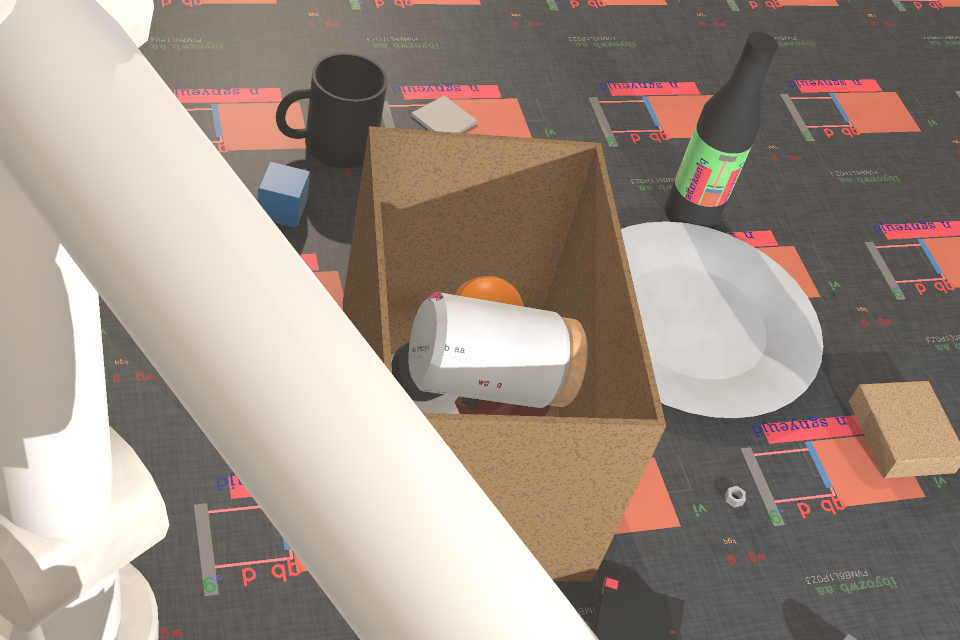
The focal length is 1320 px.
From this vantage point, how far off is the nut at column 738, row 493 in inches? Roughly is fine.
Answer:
47
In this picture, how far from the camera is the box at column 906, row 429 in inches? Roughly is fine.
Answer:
49
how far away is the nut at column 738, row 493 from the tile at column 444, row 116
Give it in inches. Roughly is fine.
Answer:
21
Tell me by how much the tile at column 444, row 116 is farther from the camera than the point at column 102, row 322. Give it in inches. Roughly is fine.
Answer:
10
